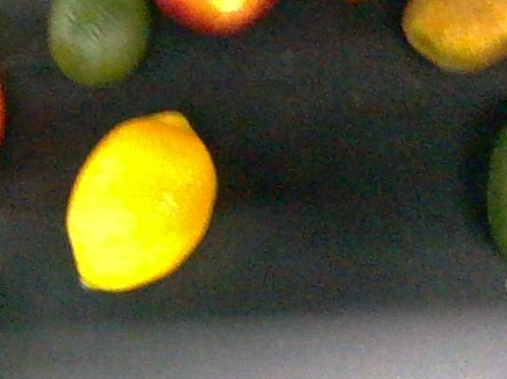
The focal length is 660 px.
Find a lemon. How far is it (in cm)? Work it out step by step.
Location: (141, 199)
Opposite edges: (121, 123), (160, 277)
Apparent size = sqrt((160 - 121)^2 + (277 - 123)^2) = 159 px
Physical size ≈ 7.8 cm
Distance = focal length * physical size / apparent size = 660 * 7.8 / 159 = 32.4 cm
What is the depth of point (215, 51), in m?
0.38
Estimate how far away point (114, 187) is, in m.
0.30
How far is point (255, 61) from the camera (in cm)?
37.4
